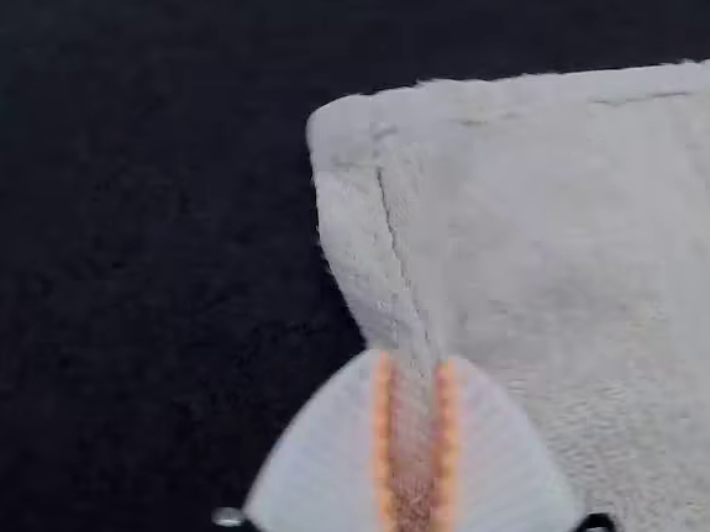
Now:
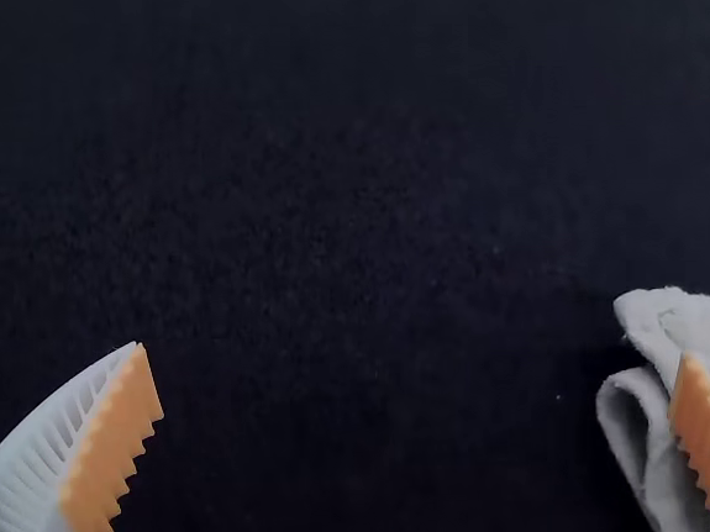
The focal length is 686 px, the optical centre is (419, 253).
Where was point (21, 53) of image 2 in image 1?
out of view
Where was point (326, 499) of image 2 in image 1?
out of view
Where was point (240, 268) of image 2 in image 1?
out of view
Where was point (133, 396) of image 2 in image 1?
on the gripper
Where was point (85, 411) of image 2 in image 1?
on the gripper
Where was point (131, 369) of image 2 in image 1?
on the gripper
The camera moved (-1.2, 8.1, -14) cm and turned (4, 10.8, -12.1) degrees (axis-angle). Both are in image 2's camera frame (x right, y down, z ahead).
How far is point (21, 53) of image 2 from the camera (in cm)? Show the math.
Match in image 1: out of view, so can't triangulate
Depth ≈ 21.3 cm
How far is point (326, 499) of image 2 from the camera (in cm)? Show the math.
Match in image 1: out of view, so can't triangulate
Depth ≈ 17.4 cm
